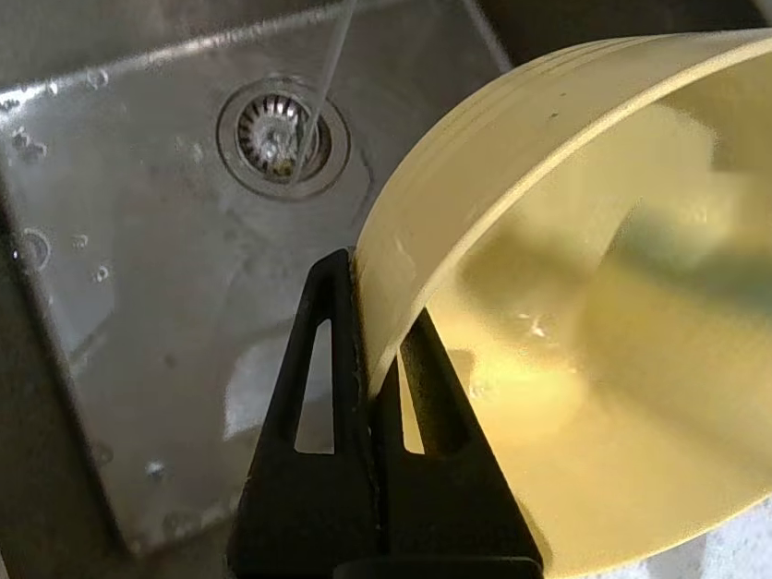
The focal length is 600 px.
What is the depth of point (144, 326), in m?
0.479
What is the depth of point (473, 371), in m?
0.171
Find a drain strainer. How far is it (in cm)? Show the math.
Pixel: (266, 131)
Edges: (227, 103), (336, 176)
Size in the image = √((336 − 227)² + (176 − 103)²) = 131 px
Actual size ≈ 11.8 cm
Depth = focal length × actual size ÷ size in the image = 600 × 11.8 ÷ 131 = 54.0 cm
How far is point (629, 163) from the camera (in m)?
0.148
